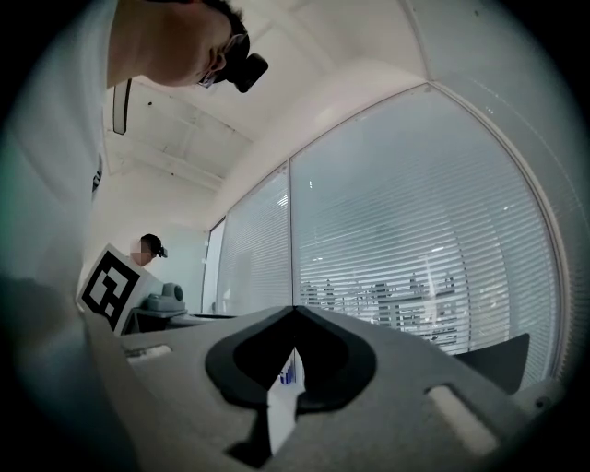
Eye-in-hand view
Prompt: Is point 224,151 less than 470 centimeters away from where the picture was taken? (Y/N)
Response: Y

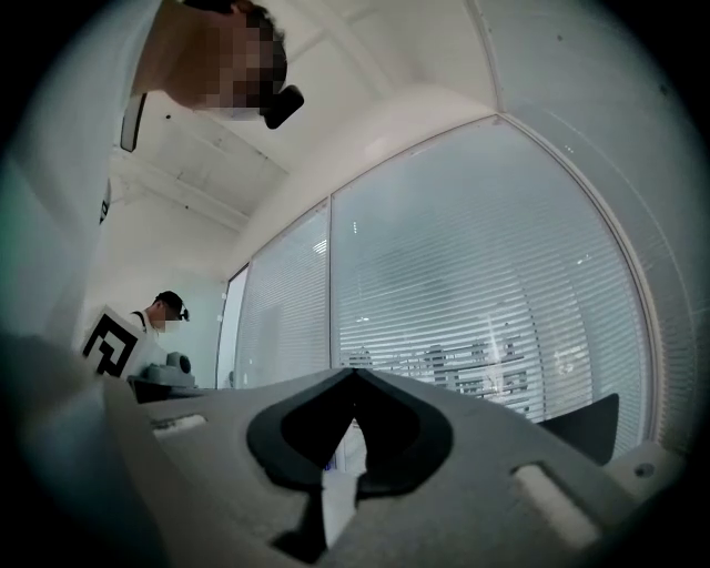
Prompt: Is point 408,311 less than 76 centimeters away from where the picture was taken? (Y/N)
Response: Y

